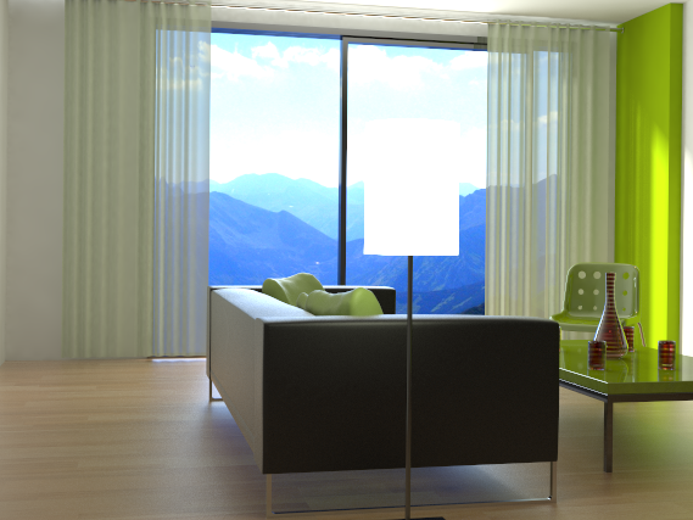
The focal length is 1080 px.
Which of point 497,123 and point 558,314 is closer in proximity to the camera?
point 558,314

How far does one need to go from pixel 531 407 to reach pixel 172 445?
1.76 metres

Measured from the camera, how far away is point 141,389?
637 cm

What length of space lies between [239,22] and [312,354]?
198 inches

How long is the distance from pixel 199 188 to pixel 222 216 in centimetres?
634

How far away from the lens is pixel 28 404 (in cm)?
577

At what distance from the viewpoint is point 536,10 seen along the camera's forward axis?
26.6 feet

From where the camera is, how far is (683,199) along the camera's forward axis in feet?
25.4

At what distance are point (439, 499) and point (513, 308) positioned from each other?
4.78 meters

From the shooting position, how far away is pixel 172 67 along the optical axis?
7812 millimetres

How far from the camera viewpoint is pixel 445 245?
3164mm

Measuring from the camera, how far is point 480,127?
1435 centimetres

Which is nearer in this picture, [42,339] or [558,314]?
[558,314]

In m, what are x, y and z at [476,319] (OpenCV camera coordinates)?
(0.44, 0.20, 3.59)

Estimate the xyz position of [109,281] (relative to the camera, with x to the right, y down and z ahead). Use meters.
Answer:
(-1.68, 0.15, 7.79)

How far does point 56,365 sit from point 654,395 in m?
4.59

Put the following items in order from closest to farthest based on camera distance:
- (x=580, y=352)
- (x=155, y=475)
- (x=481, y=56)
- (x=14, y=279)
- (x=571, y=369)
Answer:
(x=155, y=475) < (x=571, y=369) < (x=580, y=352) < (x=14, y=279) < (x=481, y=56)

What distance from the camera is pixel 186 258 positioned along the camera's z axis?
25.8ft

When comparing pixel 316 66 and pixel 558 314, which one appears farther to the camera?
pixel 316 66

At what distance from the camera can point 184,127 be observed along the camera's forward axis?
25.8 ft

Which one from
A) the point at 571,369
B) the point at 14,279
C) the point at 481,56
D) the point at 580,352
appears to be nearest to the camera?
the point at 571,369

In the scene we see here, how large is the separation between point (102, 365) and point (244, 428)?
3672 millimetres

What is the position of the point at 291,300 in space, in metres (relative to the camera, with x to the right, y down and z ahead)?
(-0.28, 0.20, 5.52)
